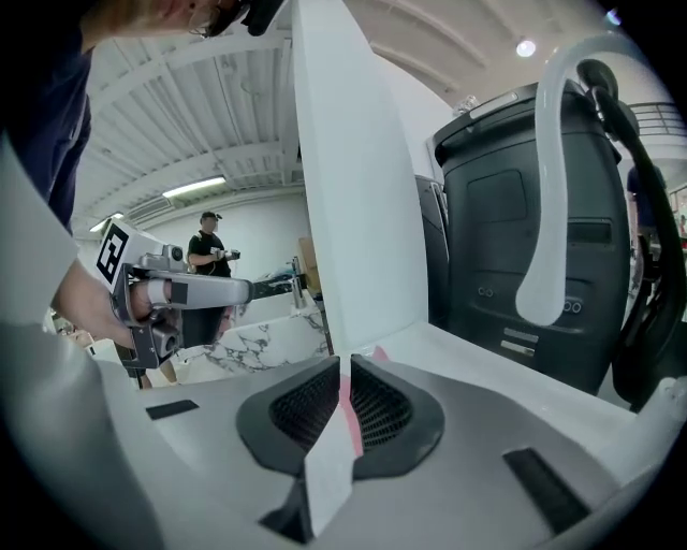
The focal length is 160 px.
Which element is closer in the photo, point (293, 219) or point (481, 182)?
point (481, 182)

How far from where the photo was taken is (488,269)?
1.151ft

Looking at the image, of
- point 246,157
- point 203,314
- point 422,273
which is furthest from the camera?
point 246,157

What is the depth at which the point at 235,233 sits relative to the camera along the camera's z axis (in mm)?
2961

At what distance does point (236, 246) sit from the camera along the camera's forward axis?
9.810 ft

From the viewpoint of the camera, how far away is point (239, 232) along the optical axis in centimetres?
298.6

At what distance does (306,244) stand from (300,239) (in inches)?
2.86

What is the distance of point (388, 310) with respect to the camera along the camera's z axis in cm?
35.8

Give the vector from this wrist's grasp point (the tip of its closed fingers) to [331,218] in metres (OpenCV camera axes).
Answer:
(-0.019, -0.164, 0.187)

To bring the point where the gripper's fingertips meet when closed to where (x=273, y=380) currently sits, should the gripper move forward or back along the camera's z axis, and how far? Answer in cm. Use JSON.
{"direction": "back", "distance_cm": 3.8}

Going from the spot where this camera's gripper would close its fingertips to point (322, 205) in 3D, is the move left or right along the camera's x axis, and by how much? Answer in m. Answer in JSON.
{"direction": "left", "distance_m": 0.036}

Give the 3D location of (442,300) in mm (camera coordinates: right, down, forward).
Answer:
(438, 101, 660)

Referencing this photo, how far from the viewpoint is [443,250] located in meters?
0.738

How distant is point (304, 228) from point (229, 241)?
5.345 ft

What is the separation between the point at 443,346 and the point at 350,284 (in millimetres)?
227

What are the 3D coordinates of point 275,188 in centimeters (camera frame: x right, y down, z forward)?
(-148.6, -190.0, 305.2)

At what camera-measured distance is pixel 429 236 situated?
2.328ft

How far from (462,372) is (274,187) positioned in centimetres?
391.2

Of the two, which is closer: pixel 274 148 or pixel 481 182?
pixel 481 182

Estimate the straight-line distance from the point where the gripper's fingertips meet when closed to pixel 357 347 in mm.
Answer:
258

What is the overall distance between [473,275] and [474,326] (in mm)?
157

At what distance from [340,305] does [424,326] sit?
0.208 metres

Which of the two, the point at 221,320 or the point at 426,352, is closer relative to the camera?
the point at 221,320

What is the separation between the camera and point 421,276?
0.377 metres

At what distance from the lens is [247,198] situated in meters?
2.920

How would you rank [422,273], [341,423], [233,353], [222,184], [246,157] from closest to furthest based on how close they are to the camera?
[341,423]
[422,273]
[233,353]
[246,157]
[222,184]

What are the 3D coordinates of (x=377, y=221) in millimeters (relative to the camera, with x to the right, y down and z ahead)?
(67, -115, 322)
